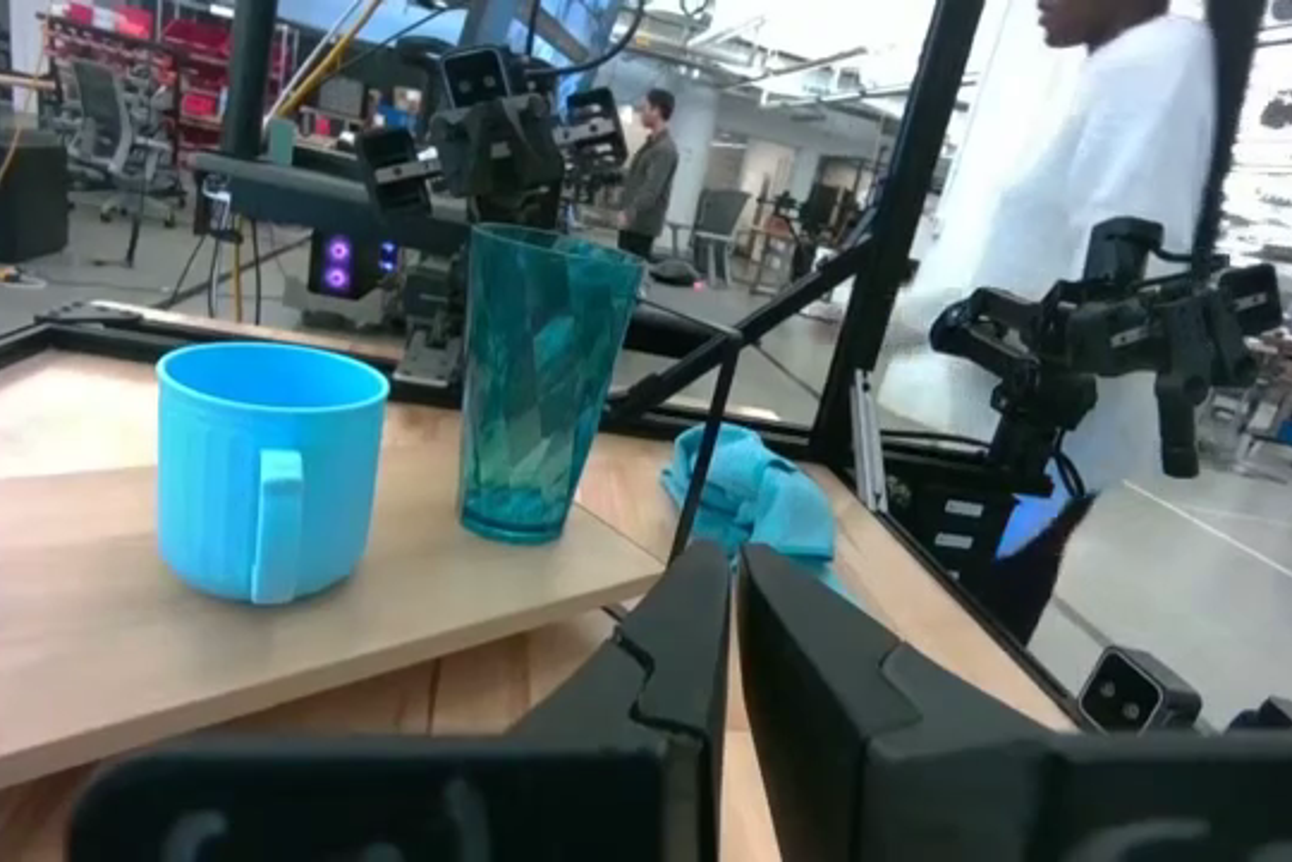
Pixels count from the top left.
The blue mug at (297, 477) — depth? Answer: 28.8 cm
